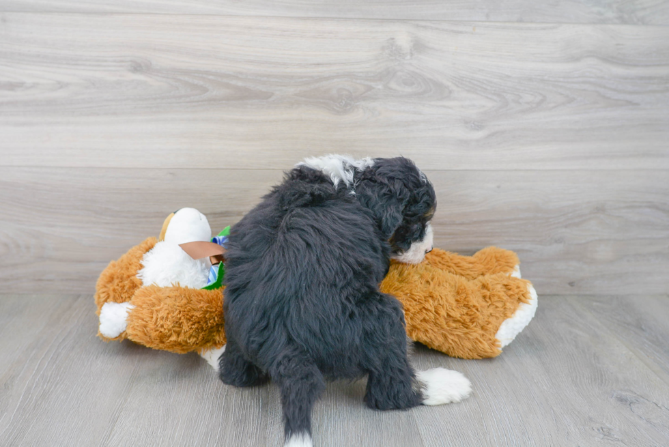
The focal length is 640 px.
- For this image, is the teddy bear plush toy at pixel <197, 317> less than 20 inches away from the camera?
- no
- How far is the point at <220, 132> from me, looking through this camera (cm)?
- Approximately 79.4 centimetres.
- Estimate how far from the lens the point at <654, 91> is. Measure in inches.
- It's roughly 31.9 inches from the lens.
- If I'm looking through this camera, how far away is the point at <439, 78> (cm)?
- Roughly 79.0 centimetres.
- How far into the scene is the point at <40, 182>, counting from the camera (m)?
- 0.803 metres, roughly.
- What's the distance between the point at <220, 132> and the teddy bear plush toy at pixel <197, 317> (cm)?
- 24.8 centimetres or so.
